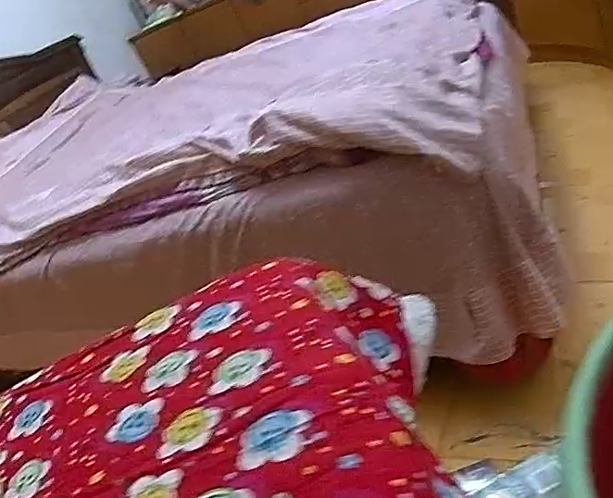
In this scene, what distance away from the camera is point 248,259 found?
3.161 feet

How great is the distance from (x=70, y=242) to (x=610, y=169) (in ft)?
4.962

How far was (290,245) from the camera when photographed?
91.3 centimetres

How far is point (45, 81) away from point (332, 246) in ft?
8.209

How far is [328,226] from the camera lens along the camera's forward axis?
2.875ft

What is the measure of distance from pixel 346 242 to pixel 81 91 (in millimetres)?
2385

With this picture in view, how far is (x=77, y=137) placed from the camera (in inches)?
84.21

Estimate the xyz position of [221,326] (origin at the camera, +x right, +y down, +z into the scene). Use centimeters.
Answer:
(-5.9, 5.3, 38.9)

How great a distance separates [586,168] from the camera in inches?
64.34

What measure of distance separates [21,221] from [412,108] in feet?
3.139

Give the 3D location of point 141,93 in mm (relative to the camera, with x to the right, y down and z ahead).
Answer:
(-715, -743, 2466)

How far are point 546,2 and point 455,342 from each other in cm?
237.4

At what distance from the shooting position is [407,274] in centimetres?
86.9

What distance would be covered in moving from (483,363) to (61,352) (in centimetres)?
97.1

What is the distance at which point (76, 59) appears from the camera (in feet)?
9.735

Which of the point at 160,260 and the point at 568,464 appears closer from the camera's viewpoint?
the point at 568,464

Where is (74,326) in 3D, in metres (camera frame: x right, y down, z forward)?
(-0.520, 0.157, 1.200)

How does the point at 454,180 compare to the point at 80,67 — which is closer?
the point at 454,180

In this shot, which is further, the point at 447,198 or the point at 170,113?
the point at 170,113

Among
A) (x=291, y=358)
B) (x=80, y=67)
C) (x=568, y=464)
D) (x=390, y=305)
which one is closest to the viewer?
(x=568, y=464)

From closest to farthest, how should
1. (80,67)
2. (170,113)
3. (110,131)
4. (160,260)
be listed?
1. (160,260)
2. (170,113)
3. (110,131)
4. (80,67)

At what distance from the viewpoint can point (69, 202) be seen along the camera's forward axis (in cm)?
118.4

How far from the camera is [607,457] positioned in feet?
0.735
